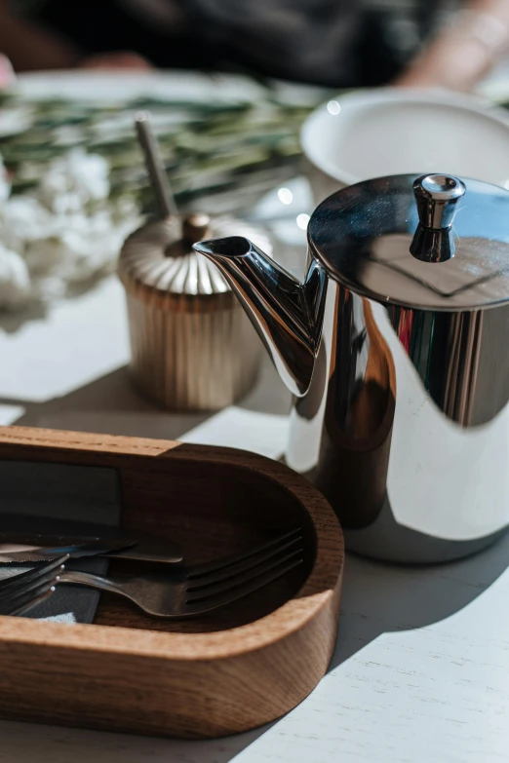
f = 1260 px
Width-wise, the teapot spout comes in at 1.4 inches.
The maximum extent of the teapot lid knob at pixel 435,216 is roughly 1.3 inches.
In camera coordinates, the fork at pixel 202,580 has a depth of 20.5 inches.
